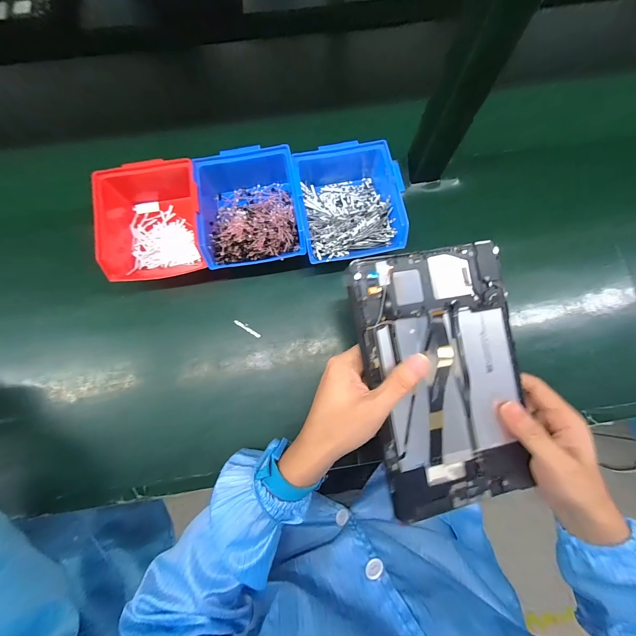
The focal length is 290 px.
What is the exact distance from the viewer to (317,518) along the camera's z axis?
39.5cm

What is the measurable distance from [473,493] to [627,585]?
15.6cm

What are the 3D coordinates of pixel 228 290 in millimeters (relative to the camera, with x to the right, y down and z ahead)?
(-120, -37, 383)

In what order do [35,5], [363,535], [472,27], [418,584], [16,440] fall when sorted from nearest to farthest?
1. [472,27]
2. [418,584]
3. [363,535]
4. [16,440]
5. [35,5]

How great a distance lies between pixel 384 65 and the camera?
2.923ft

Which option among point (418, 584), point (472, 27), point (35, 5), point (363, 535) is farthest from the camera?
point (35, 5)

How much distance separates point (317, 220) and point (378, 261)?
141mm

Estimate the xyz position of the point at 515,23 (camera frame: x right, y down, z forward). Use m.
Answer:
(0.160, -0.239, 0.232)

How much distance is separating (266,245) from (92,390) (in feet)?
0.921

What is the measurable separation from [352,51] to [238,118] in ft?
1.321

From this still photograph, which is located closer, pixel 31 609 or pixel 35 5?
pixel 31 609

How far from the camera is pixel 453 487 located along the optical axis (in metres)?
0.267

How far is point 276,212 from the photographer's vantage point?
0.380m

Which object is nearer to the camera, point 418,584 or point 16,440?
point 418,584

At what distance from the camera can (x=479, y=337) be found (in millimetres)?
280

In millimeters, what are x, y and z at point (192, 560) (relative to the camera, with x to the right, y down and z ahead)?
(-113, 218, 258)

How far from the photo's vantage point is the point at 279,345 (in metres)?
0.366

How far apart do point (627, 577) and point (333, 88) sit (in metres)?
1.237

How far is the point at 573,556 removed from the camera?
28.8 cm

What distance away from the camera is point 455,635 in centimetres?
23.1

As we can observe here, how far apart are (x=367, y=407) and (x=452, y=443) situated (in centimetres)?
10.2

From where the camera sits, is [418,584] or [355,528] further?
[355,528]

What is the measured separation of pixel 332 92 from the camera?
0.964 m
